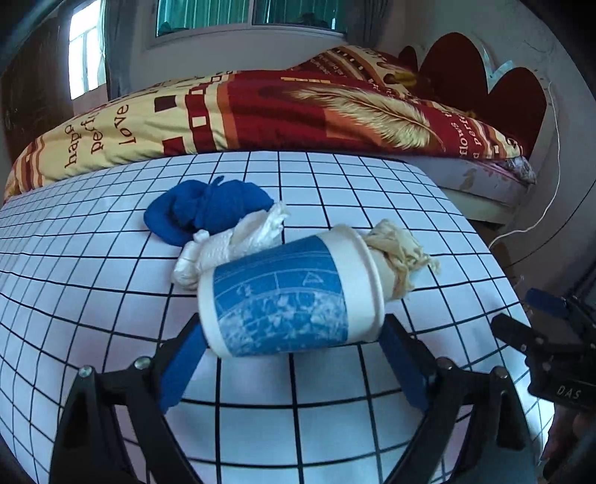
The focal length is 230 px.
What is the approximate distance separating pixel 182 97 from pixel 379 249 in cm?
41.8

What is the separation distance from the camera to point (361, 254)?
10.4 cm

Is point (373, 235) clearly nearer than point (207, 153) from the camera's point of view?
Yes

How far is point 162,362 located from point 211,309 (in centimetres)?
3.6

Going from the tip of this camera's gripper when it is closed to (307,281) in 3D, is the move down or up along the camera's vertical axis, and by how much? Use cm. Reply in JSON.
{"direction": "up", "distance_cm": 2.3}

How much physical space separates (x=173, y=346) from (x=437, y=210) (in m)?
0.325

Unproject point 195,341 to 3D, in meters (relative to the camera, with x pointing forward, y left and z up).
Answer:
(0.094, 0.045, -0.041)

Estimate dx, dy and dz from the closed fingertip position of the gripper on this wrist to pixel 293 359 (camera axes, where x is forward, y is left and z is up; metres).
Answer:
(0.002, -0.001, -0.032)

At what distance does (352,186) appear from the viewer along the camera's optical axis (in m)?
0.282

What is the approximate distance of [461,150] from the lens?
1.302 ft

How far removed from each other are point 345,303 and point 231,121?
1.216 ft

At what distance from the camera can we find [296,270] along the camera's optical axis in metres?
0.105

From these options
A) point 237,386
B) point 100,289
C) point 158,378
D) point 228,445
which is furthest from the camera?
point 100,289

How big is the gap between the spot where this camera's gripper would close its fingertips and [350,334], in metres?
0.040

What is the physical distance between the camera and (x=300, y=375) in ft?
0.412

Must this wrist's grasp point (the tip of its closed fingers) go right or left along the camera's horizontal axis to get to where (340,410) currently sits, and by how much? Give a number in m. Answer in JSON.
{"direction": "right", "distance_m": 0.029}

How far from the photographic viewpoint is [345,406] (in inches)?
4.40

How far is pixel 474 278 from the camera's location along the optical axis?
0.182 meters

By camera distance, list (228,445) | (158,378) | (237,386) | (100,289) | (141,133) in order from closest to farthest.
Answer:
(158,378) < (228,445) < (237,386) < (100,289) < (141,133)

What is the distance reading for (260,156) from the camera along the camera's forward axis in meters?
0.329

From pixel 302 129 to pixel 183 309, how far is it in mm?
345

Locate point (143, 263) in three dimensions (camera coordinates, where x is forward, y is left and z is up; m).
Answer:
(0.176, 0.135, -0.008)

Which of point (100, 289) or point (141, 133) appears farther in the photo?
point (141, 133)

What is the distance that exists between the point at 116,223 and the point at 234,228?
0.182m

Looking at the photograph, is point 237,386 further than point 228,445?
Yes

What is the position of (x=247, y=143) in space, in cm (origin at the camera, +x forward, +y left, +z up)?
(35.6, 7.5, 19.3)

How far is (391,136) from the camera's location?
14.56 inches
